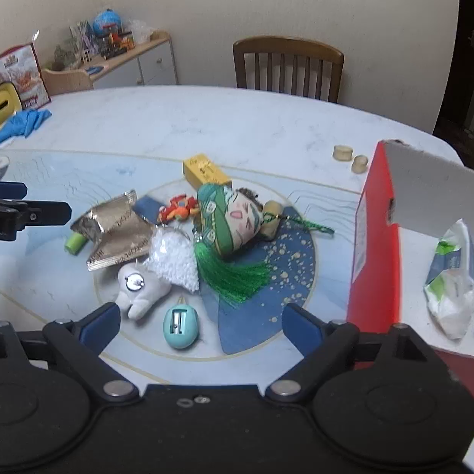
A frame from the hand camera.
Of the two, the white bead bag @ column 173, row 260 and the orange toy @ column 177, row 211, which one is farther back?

The orange toy

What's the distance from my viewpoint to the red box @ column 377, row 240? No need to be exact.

~20 cm

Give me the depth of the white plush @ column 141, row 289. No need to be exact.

~26 cm

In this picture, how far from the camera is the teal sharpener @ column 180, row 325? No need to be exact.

~24 cm

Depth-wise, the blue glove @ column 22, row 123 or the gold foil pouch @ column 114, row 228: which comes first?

The gold foil pouch

